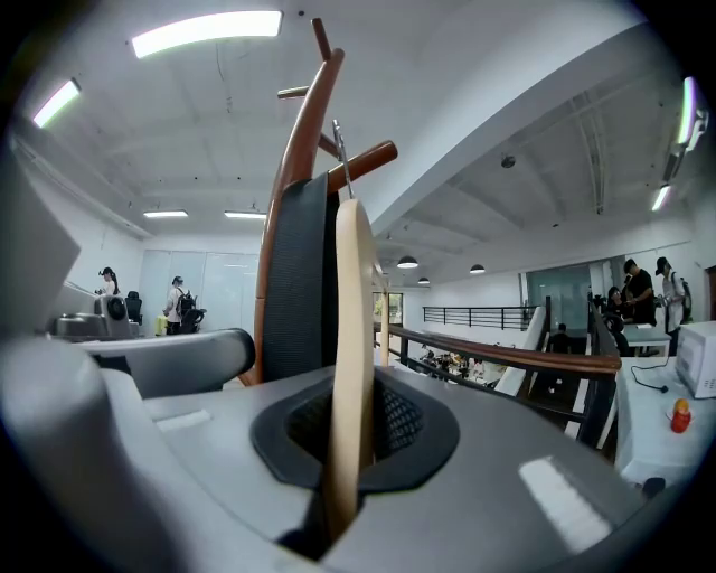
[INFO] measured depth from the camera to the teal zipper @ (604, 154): No teal zipper visible
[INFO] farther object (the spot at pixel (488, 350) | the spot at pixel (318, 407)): The spot at pixel (488, 350)
